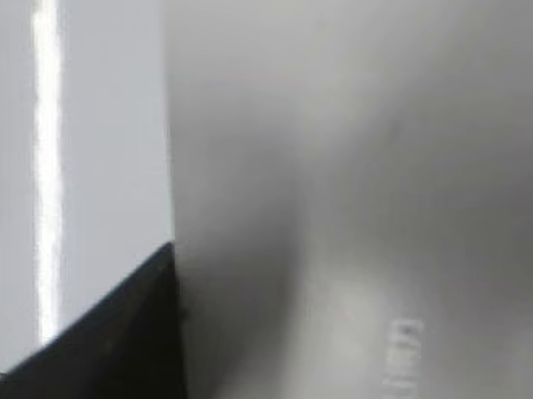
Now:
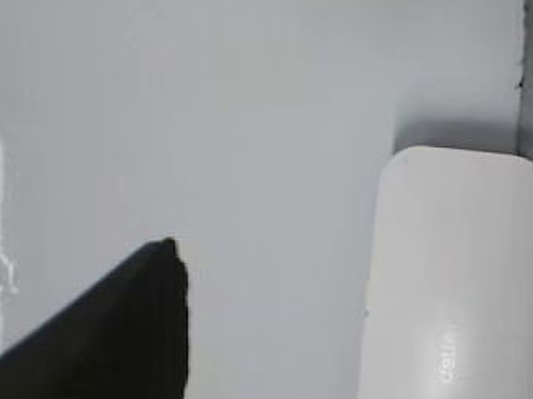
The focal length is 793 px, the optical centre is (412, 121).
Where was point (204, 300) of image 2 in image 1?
out of view
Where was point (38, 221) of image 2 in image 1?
out of view
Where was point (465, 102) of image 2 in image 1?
out of view
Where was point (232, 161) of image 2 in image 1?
out of view
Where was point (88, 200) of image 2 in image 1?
out of view
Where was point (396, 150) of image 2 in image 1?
out of view
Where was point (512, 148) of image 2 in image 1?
out of view
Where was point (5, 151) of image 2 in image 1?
out of view
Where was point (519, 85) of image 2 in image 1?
out of view
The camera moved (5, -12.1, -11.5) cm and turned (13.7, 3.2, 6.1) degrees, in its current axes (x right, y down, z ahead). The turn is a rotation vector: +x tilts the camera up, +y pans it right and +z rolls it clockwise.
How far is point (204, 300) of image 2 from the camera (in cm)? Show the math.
Match in image 1: out of view, so can't triangulate
Estimated depth ≈ 31.9 cm
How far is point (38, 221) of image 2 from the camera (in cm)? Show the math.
Match in image 1: out of view, so can't triangulate
Estimated depth ≈ 32.4 cm
